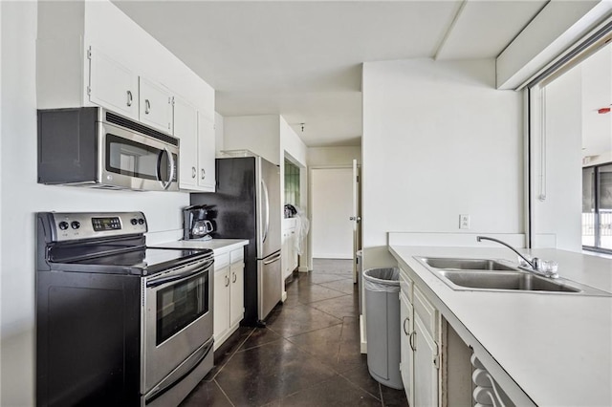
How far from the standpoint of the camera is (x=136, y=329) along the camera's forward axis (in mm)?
1510

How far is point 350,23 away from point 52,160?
1958 millimetres

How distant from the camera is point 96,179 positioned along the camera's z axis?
158cm

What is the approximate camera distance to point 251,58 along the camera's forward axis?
2.54 meters

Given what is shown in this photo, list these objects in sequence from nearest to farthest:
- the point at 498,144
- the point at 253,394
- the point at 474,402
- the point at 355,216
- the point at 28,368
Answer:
the point at 474,402
the point at 28,368
the point at 253,394
the point at 498,144
the point at 355,216

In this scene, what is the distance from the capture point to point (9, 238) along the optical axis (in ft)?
4.86

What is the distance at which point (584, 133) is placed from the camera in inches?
89.0

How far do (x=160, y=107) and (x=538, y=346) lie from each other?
2437 millimetres

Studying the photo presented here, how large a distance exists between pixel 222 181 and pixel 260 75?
3.63 ft

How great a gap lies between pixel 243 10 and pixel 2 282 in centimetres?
196

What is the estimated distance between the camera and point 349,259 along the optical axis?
7.08 metres

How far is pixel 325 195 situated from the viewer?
7.27 metres

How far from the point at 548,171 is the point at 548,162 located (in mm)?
65

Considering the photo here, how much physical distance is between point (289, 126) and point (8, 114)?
3.42 meters

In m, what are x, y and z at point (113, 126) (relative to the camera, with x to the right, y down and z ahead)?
(-1.05, -0.42, 1.66)

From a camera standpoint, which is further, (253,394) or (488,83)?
(488,83)

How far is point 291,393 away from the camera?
2.02 m

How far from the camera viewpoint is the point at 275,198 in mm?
3648

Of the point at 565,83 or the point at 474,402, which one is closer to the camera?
the point at 474,402

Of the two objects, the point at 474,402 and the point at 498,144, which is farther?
the point at 498,144

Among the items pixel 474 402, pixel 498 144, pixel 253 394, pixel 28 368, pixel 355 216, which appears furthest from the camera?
pixel 355 216

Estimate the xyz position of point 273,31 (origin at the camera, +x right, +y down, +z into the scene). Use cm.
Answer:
(-22, -121, 213)

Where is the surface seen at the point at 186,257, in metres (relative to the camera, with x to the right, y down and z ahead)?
(-0.75, 0.34, 1.92)
